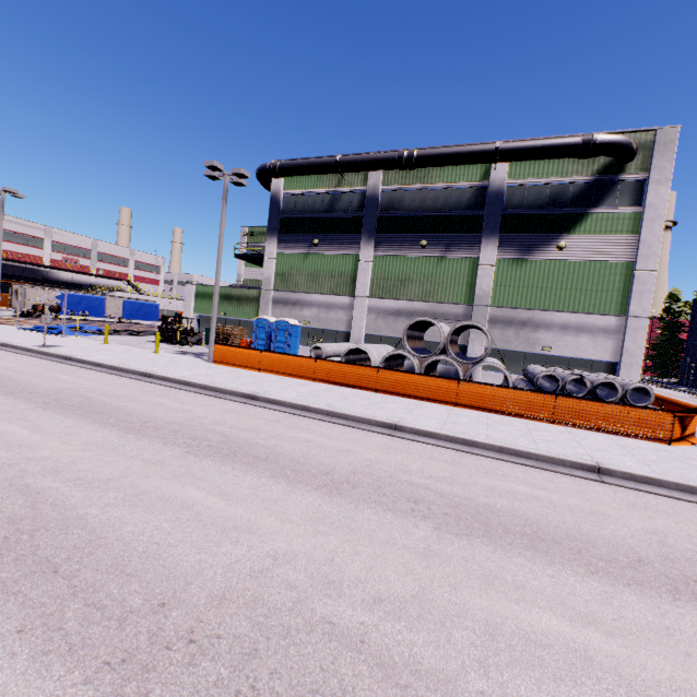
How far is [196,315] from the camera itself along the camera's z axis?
3063cm

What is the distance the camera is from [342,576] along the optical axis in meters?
4.04

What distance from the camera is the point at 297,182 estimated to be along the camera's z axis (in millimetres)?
26744

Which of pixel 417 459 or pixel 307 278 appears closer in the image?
pixel 417 459

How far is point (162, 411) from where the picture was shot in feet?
32.0

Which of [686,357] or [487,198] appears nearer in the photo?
[487,198]

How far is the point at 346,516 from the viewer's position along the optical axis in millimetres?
5353

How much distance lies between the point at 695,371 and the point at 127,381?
63.2 meters

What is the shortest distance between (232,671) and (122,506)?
3.13 meters

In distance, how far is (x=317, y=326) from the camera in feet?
86.1

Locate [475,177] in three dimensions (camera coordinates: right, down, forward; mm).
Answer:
(8030, -10793, 22040)

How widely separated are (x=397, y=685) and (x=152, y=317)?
134ft

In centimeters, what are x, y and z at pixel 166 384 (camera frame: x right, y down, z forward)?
(-677, 132, 1302)

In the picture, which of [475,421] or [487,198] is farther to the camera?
[487,198]

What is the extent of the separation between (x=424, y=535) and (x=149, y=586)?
3480 millimetres

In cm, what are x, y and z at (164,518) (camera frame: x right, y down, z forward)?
(-251, 232, 478)

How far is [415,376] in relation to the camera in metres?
14.3

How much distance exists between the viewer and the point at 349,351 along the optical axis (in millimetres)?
19391

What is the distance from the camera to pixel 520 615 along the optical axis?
3749mm

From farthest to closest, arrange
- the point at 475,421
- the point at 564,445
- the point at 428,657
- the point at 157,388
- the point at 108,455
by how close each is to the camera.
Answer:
the point at 157,388 > the point at 475,421 > the point at 564,445 > the point at 108,455 > the point at 428,657

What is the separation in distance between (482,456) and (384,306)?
16457 mm

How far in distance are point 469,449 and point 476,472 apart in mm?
1405

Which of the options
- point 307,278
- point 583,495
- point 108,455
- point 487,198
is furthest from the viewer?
point 307,278
